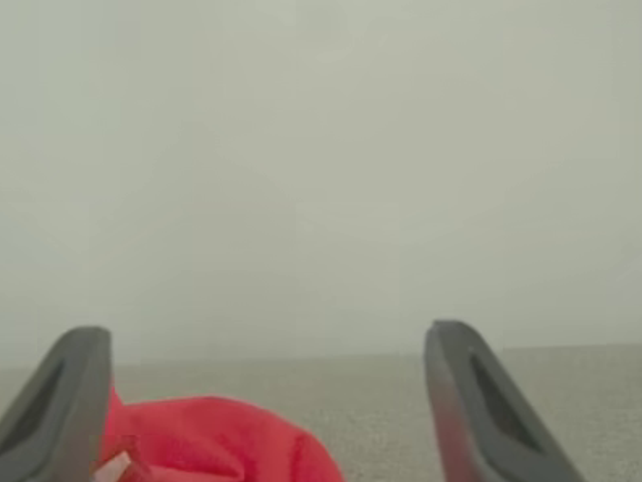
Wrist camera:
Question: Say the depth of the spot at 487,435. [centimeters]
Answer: About 8.7 cm

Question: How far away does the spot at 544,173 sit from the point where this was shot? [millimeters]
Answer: About 537 mm

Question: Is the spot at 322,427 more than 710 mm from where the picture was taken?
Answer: No

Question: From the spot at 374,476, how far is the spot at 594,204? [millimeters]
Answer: About 295 mm

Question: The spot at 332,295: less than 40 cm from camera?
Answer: No

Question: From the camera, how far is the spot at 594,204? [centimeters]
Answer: About 53.7 cm

